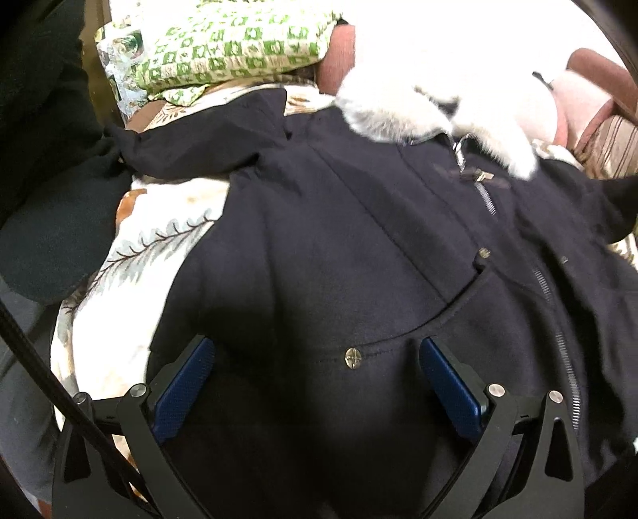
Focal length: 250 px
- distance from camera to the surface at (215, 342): 4 inches
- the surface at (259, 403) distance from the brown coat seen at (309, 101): Not in view
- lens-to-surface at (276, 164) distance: 8 inches
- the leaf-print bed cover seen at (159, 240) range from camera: 8 inches
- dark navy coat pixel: (359, 248)
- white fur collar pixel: (398, 108)
